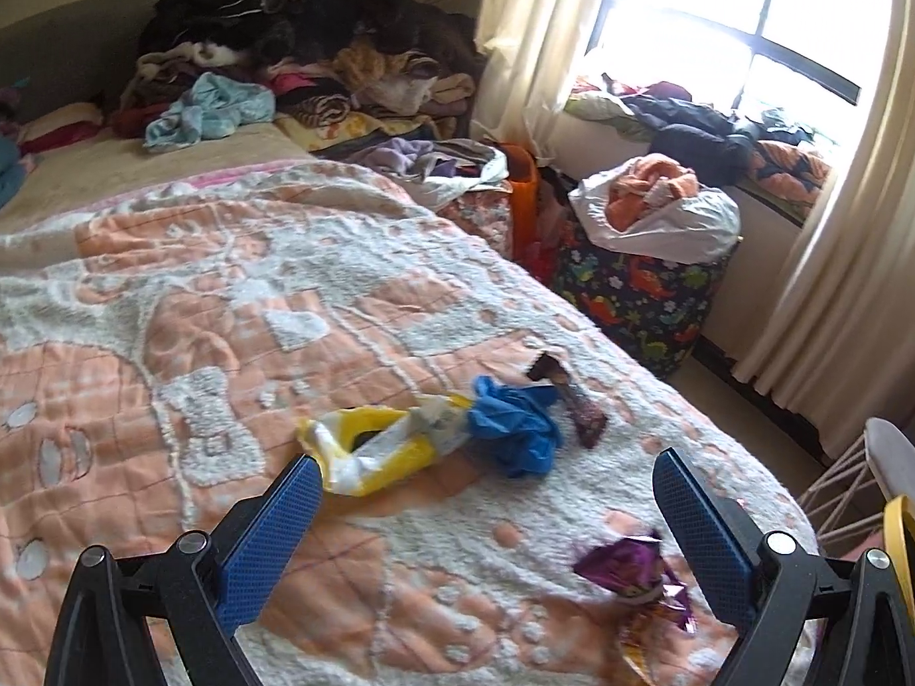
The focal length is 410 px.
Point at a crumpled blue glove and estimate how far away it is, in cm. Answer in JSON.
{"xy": [516, 420], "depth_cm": 23.0}
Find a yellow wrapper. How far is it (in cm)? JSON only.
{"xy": [377, 450], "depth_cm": 20.0}
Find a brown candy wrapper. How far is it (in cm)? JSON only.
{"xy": [576, 400], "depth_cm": 26.5}
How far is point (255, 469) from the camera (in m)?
0.19
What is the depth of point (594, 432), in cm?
27.8
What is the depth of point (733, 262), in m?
1.19
